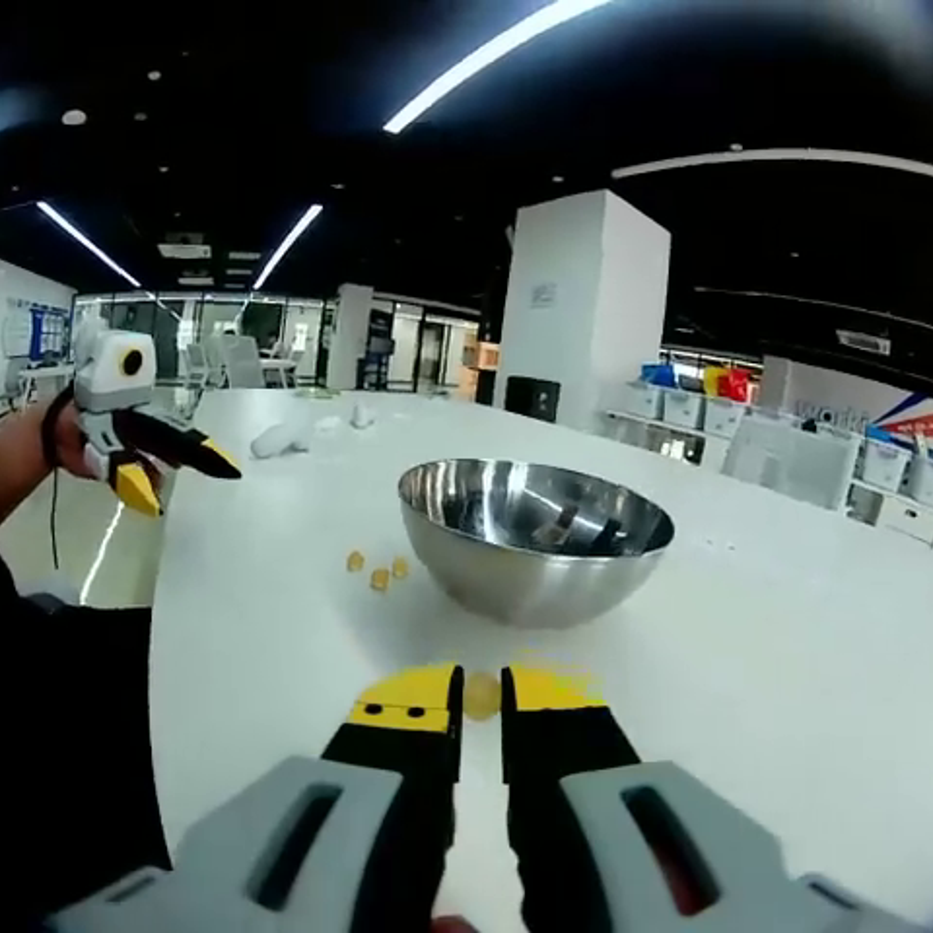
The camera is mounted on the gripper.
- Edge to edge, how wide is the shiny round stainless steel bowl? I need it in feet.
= 0.5
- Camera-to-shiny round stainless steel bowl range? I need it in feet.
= 0.7
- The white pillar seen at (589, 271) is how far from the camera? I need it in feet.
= 9.4
